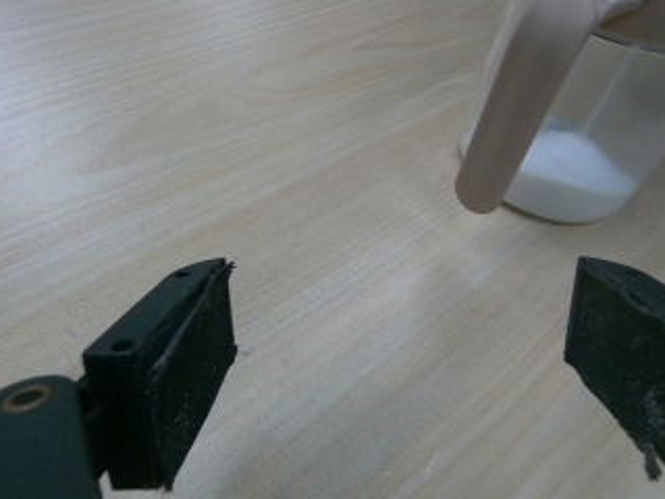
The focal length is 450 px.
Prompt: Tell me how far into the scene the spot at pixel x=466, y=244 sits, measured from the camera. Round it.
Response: 7 inches.

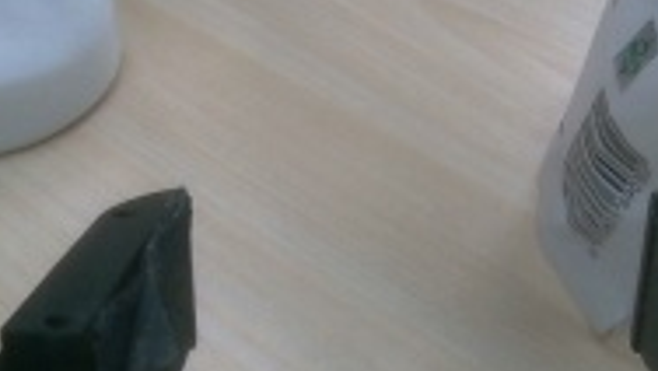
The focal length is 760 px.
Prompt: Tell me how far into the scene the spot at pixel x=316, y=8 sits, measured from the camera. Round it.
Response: 10 inches.

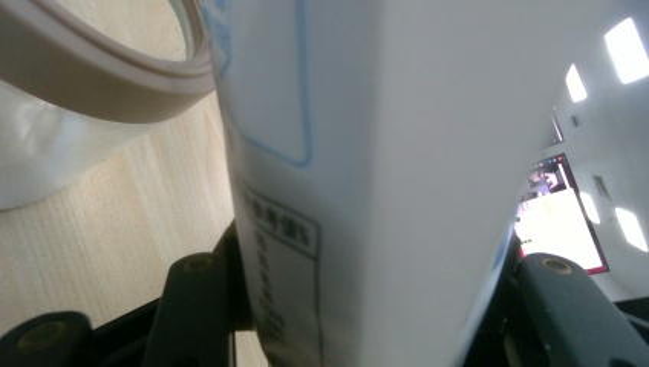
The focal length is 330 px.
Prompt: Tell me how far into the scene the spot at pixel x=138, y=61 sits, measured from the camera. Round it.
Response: 3 inches.

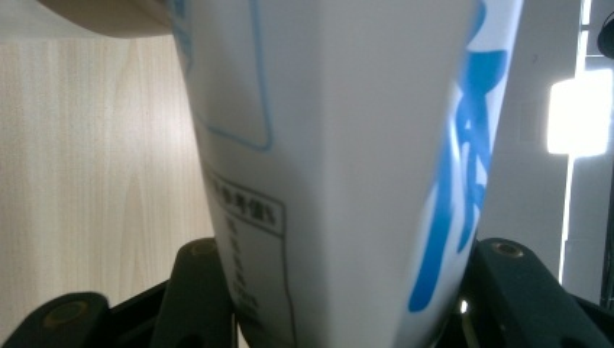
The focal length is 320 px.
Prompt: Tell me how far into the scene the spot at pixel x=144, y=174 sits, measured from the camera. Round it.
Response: 8 inches.

